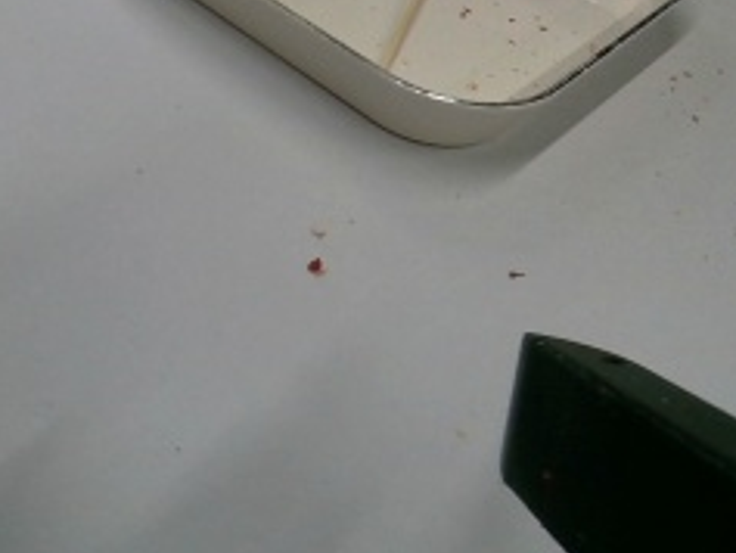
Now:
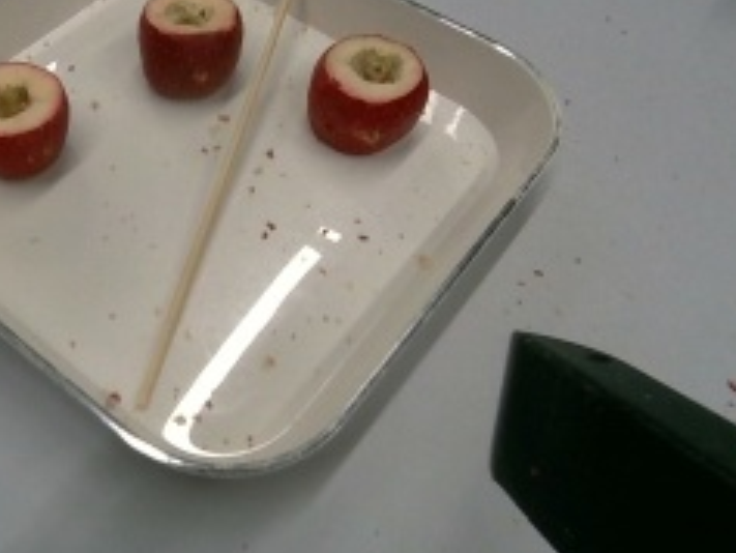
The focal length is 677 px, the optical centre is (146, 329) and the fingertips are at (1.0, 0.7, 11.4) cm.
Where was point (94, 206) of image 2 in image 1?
out of view
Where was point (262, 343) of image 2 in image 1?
[462, 76]
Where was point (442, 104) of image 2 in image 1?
out of view
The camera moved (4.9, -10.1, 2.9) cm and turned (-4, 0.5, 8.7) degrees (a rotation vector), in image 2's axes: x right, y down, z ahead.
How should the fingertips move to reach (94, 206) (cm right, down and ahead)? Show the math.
Match in image 1: out of view, so can't triangulate
Depth ≈ 17.6 cm
Right of the camera = (x - centre x) · depth / focal length = (94 - 146) · 17.6 / 677 = -1.4 cm
Down from the camera = (y - centre y) · depth / focal length = (206 - 329) · 17.6 / 677 = -3.2 cm
Offset = (right, down, depth) - fingertips = (-1.4, -3.2, 17.6) - (1.0, 0.7, 11.4) = (-2.4, -3.9, 6.2) cm
Is that point where the fingertips would close? no
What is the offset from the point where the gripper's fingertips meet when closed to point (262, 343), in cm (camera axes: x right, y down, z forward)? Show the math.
Match in image 1: (462, 76)
Lens distortion: small
With the camera's turn undone = (462, 76) rotated by (4, -0.5, -8.7) degrees = (418, -25)
Parallax in y = -25 - 343 = -368 px
Pixels from centre = -25 - 329 = -354 px
Depth = (focal length · move down - pixels from centre · move ahead) / parallax = (677 · (-10.1) - (-354) · 2.9) / (-368) = (-6837.7 - (-1026.6)) / (-368) = -5811.1 / (-368) = 15.8 cm
Right of the camera = (x - centre x) · depth / focal length = (262 - 146) · 15.8 / 677 = 2.7 cm
Down from the camera = (y - centre y) · depth / focal length = (343 - 329) · 15.8 / 677 = 0.3 cm
Offset = (right, down, depth) - fingertips = (2.7, 0.3, 15.8) - (1.0, 0.7, 11.4) = (1.7, -0.4, 4.4) cm
Is that point where the fingertips would close? no
